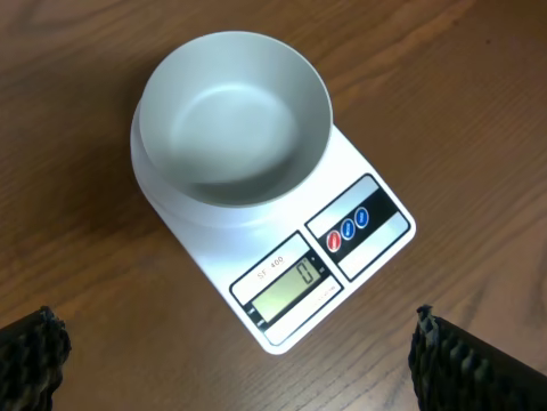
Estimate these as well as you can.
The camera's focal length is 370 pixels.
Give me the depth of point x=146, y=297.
10.7 inches.
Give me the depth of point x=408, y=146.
13.0 inches.
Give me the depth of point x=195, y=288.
11.0 inches.
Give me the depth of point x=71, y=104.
12.0 inches.
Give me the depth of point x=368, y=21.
14.1 inches.
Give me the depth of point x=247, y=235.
10.6 inches.
